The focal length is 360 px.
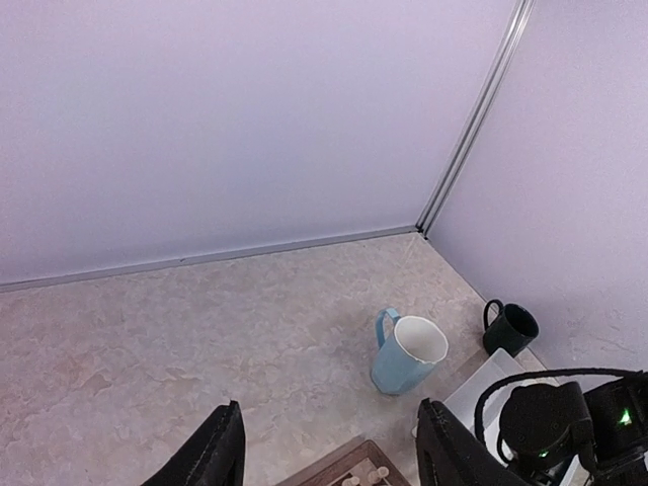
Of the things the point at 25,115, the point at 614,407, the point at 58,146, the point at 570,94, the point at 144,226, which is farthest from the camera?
the point at 570,94

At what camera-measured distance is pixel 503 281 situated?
31.51 inches

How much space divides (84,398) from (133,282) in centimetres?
21.6

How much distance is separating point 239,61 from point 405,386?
0.51m

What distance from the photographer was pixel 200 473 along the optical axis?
0.203 ft

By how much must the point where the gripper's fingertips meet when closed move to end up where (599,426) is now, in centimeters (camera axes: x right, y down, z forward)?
(24.0, 11.0, 12.6)

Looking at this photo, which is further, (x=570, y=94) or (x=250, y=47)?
(x=570, y=94)

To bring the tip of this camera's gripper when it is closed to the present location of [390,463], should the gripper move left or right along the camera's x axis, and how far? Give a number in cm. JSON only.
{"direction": "right", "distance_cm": 8.1}

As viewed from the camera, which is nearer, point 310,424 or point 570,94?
point 310,424

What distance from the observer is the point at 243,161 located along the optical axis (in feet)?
1.86

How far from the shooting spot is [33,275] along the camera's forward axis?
463 millimetres

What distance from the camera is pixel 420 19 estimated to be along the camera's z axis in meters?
0.54

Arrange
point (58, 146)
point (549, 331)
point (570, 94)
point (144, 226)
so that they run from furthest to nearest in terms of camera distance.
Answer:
point (549, 331), point (570, 94), point (144, 226), point (58, 146)

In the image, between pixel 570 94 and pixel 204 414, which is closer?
pixel 204 414

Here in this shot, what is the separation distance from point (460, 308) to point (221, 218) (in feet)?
1.69

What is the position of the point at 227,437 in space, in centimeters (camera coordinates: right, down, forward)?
(-2.5, 5.0, 8.0)

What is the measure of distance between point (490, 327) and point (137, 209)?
67.0cm

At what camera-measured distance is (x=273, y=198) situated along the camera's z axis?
65.5cm

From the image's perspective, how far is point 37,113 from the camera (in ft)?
1.09

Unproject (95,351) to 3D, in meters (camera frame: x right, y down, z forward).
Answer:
(-0.317, 0.150, 0.409)

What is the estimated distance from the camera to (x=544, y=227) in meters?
0.70

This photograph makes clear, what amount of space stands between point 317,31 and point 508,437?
1.807ft

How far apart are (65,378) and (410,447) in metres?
0.48

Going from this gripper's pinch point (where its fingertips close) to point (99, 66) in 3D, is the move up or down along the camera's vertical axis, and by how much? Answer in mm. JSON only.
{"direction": "up", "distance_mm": 273}

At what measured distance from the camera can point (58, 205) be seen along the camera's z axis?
426mm

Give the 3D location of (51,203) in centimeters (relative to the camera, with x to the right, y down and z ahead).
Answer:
(-40.3, -6.0, 41.7)

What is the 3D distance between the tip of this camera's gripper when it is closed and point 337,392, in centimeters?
42.5
